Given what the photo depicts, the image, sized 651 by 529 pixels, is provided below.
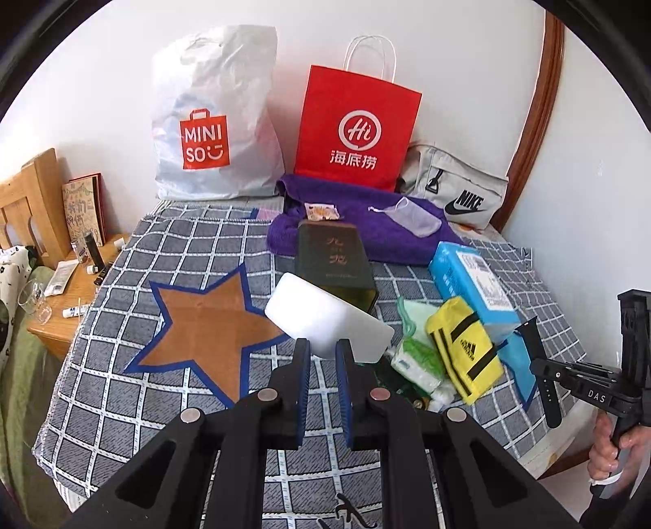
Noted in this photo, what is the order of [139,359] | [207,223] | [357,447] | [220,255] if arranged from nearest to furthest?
[357,447]
[139,359]
[220,255]
[207,223]

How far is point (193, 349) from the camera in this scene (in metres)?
0.22

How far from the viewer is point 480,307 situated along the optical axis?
0.27 meters

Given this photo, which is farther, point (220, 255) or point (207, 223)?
point (207, 223)

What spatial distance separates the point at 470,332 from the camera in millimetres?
231

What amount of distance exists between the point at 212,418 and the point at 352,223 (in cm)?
41.3

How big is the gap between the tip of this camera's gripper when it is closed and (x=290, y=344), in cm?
13.0

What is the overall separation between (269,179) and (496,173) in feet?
2.43

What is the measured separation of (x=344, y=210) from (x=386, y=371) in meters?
0.33

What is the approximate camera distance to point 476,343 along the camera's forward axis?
22.6cm

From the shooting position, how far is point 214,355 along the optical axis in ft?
0.73

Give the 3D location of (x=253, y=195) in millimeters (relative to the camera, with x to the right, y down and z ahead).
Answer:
(-128, -164, 437)

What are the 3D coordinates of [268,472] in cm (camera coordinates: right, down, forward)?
(-4.3, 15.3, 15.6)

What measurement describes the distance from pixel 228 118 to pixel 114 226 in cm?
56.8

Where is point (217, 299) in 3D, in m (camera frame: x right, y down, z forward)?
(-0.119, 0.019, 0.270)

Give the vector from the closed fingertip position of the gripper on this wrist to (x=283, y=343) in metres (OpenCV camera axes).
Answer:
(-0.039, 0.028, 0.122)

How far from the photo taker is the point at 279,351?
24.3 centimetres

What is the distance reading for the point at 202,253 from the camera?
12.75 inches

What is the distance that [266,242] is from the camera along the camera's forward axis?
13.46 inches

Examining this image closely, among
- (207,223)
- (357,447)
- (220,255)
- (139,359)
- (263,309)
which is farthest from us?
(207,223)

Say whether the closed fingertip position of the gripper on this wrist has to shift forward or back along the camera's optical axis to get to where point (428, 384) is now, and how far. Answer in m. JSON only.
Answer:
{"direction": "forward", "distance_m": 0.076}

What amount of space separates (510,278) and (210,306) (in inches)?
22.92

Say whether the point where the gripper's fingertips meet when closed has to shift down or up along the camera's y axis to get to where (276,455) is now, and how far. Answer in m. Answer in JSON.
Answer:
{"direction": "down", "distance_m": 0.107}

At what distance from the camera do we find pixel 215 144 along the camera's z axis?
32.6 cm

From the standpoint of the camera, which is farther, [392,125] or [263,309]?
[392,125]

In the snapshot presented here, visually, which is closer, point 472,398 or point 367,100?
point 472,398

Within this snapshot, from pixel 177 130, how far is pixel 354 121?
32.2 centimetres
